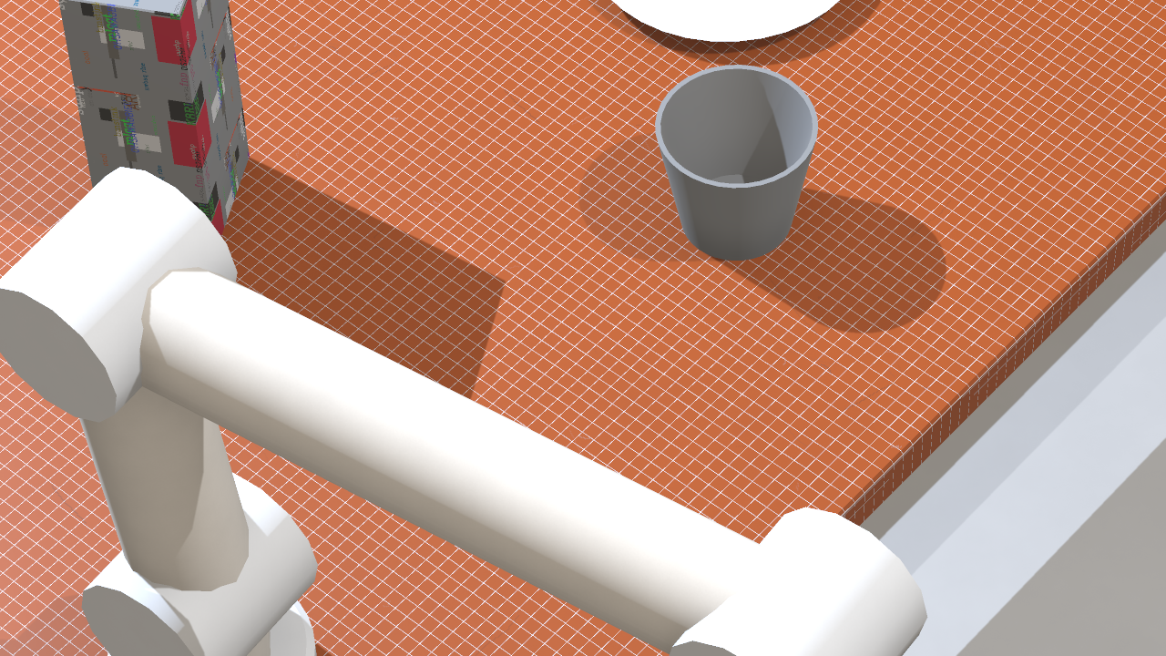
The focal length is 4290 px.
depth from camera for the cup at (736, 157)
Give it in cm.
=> ~241cm
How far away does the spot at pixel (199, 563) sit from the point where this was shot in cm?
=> ~209cm
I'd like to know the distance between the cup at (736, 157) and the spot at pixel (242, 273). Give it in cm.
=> ~28cm
